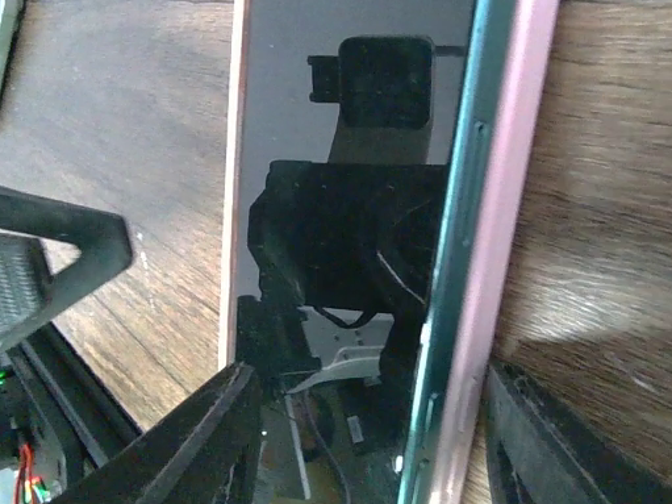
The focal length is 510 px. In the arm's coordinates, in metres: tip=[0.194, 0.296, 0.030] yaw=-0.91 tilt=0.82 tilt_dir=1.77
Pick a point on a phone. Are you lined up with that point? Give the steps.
Phone: at (396, 16)
Spot straight below the gripper: (386, 389)
Error right in the picture ≈ 0.002 m
Error up in the picture ≈ 0.068 m
Picture right, in the arm's axes = (cos(yaw), sin(yaw)) = (cos(-0.91), sin(-0.91)) = (0.614, -0.790)
Picture up, in the arm's axes = (-sin(yaw), cos(yaw)) = (0.790, 0.614)
Move = error right · picture right + error up · picture up = 0.002 · (0.614, -0.790) + 0.068 · (0.790, 0.614) = (0.055, 0.040) m
New position = tip + move = (0.194, 0.296) + (0.055, 0.040) = (0.249, 0.336) m
Length of the move = √(0.055² + 0.040²) = 0.068 m
Lined up (within 0.02 m)? 0.068 ≥ 0.02, so no
